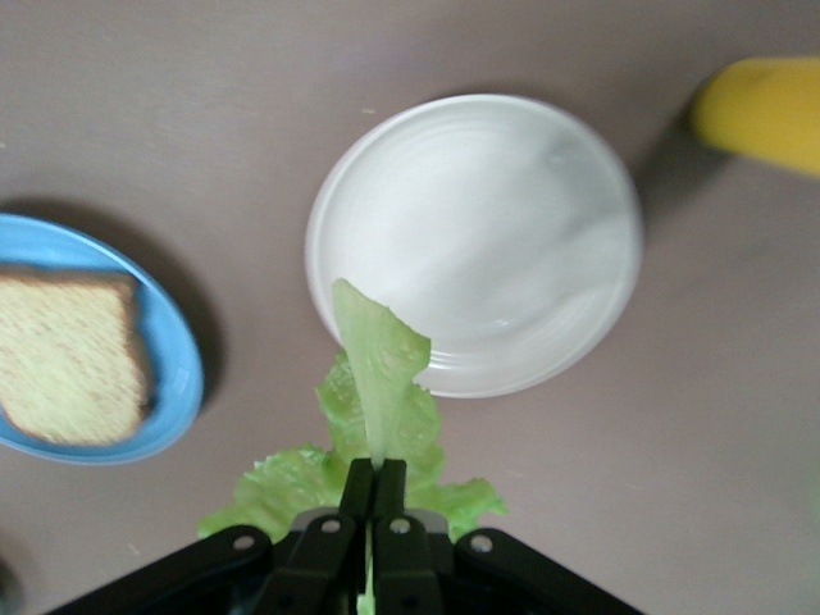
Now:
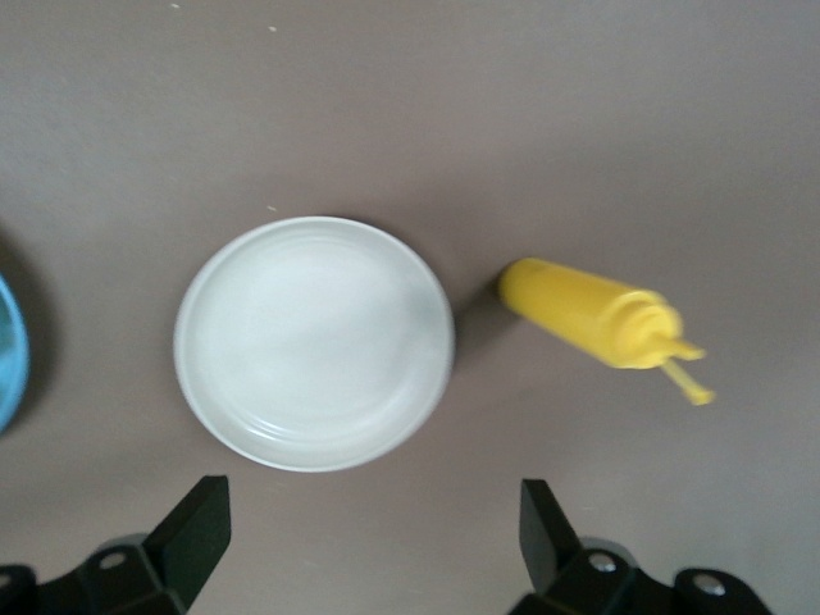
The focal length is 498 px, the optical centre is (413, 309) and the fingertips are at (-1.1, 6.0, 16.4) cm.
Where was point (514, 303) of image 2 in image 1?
[719, 136]
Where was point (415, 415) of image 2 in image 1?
[603, 311]
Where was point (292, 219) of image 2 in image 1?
[394, 119]
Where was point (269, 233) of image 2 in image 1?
[374, 145]
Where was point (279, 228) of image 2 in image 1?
[383, 135]
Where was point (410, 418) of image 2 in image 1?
[597, 315]
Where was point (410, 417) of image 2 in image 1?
[597, 314]
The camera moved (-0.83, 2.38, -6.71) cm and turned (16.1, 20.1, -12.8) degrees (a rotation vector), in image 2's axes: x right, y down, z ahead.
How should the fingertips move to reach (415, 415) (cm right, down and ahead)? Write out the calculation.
Match in image 1: (603, 311)
Lens distortion: small
With the camera's turn undone = (603, 311) rotated by (-16.1, -20.1, 12.8) degrees = (404, 473)
Shift in y = 473 - 415 = 58 px
Pixels from centre = 473 - 309 = 164 px
Depth = (focal length * move down - pixels from centre * move ahead) / shift = (498 * 2.38 - 164 * (-6.71)) / 58 = (1185.24 - (-1100.44)) / 58 = 2285.68 / 58 = 39.4 cm
Right of the camera = (x - centre x) * depth / focal length = (415 - 413) * 39.4 / 498 = 0.2 cm
Down from the camera = (y - centre y) * depth / focal length = (415 - 309) * 39.4 / 498 = 8.4 cm
From the fingertips = (right, down, depth) - fingertips = (0.2, 8.4, 39.4) - (-1.1, 6.0, 16.4) = (1.3, 2.4, 23.0) cm
If I closed now, would that point be between the fingertips? no
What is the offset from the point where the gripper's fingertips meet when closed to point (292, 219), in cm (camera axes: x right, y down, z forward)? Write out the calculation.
Match in image 1: (394, 119)
Lens distortion: small
With the camera's turn undone = (394, 119) rotated by (-16.1, -20.1, 12.8) degrees = (246, 241)
Shift in x = 246 - 292 = -46 px
Pixels from centre = 246 - 413 = -167 px
Depth = (focal length * move right - pixels from centre * move ahead) / shift = (498 * (-0.83) - (-167) * (-6.71)) / (-46) = (-413.34 - 1120.57) / (-46) = -1533.91 / (-46) = 33.3 cm
Right of the camera = (x - centre x) * depth / focal length = (292 - 413) * 33.3 / 498 = -8.1 cm
Down from the camera = (y - centre y) * depth / focal length = (219 - 309) * 33.3 / 498 = -6.0 cm
From the fingertips = (right, down, depth) - fingertips = (-8.1, -6.0, 33.3) - (-1.1, 6.0, 16.4) = (-7.0, -12.0, 16.9) cm
If I closed now, would that point be between the fingertips? no
